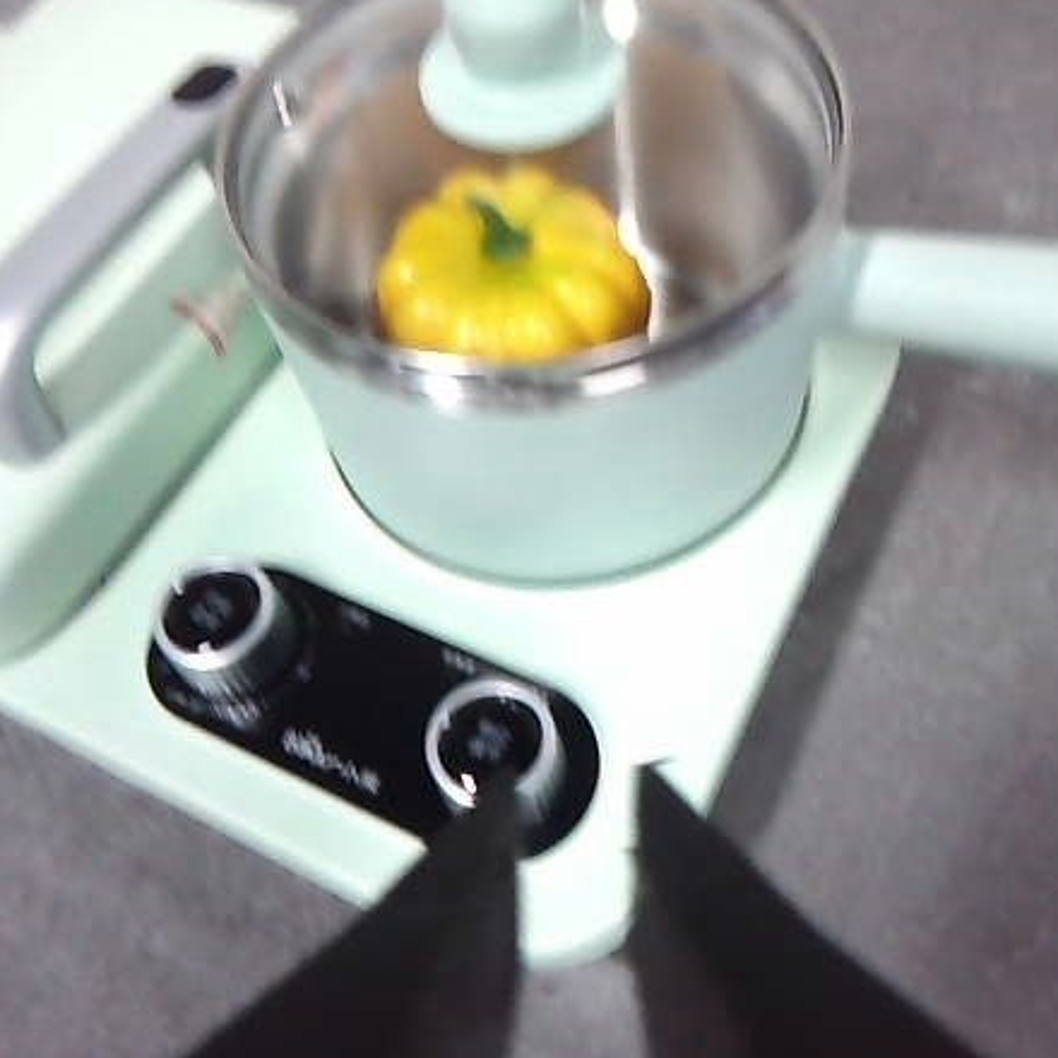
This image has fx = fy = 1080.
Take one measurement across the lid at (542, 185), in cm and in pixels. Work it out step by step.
Physical size ~ 15.2 cm
Edges: (222, 185), (842, 185)
Apparent size = 842 - 222 = 620 px
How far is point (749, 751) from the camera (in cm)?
33.6
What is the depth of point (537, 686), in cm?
29.0
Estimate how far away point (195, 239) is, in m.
0.34
